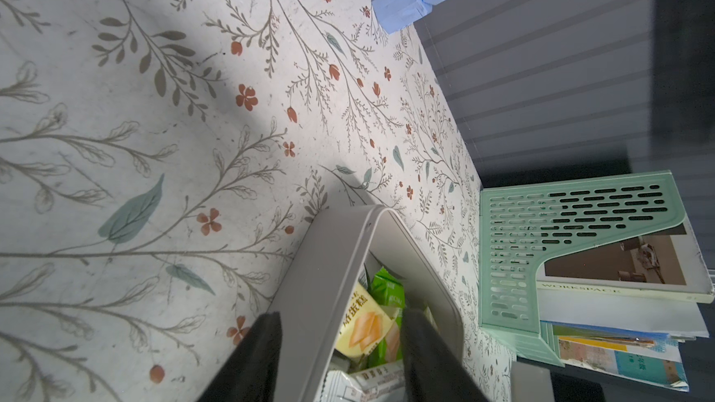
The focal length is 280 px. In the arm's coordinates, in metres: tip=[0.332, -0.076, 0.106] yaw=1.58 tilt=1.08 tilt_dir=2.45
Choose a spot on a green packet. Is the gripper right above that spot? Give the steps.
Green packet: pixel (385, 289)
Going straight down, the gripper lands at: (209, 298)
Error right in the image: about 0.142 m
Error up in the image: about -0.007 m, after correcting for the viewing angle (in raw pixels, the point is above the landing spot)
Image right, in the arm's axes = (cos(yaw), sin(yaw)) = (cos(1.58), sin(1.58)) = (-0.009, 1.000)
Image up, in the arm's axes = (-sin(yaw), cos(yaw)) = (-1.000, -0.009)
Move = error right * image right + error up * image up = 0.142 * (-0.009, 1.000) + (-0.007) * (-1.000, -0.009) = (0.006, 0.142) m
New position = tip + move = (0.332, -0.076) + (0.006, 0.142) = (0.338, 0.066) m
Length of the move = sqrt(0.006^2 + 0.142^2) = 0.142 m
Lined up (within 0.02 m)? 0.142 >= 0.02, so no
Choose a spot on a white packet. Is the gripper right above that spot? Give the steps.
White packet: pixel (369, 392)
Going straight down, the gripper lands at: (209, 298)
Error right in the image: about 0.091 m
Error up in the image: about -0.059 m
Image right, in the arm's axes = (cos(yaw), sin(yaw)) = (cos(1.58), sin(1.58)) = (-0.009, 1.000)
Image up, in the arm's axes = (-sin(yaw), cos(yaw)) = (-1.000, -0.009)
Move = error right * image right + error up * image up = 0.091 * (-0.009, 1.000) + (-0.059) * (-1.000, -0.009) = (0.058, 0.092) m
New position = tip + move = (0.332, -0.076) + (0.058, 0.092) = (0.390, 0.016) m
Length of the move = sqrt(0.058^2 + 0.092^2) = 0.109 m
Lined up (within 0.02 m)? 0.109 >= 0.02, so no
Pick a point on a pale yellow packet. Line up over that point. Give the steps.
Pale yellow packet: pixel (366, 325)
Going straight down, the gripper lands at: (209, 298)
Error right in the image: about 0.100 m
Error up in the image: about -0.025 m
Image right, in the arm's axes = (cos(yaw), sin(yaw)) = (cos(1.58), sin(1.58)) = (-0.009, 1.000)
Image up, in the arm's axes = (-sin(yaw), cos(yaw)) = (-1.000, -0.009)
Move = error right * image right + error up * image up = 0.100 * (-0.009, 1.000) + (-0.025) * (-1.000, -0.009) = (0.024, 0.100) m
New position = tip + move = (0.332, -0.076) + (0.024, 0.100) = (0.356, 0.024) m
Length of the move = sqrt(0.024^2 + 0.100^2) = 0.103 m
Lined up already (within 0.02 m)? 0.103 >= 0.02, so no
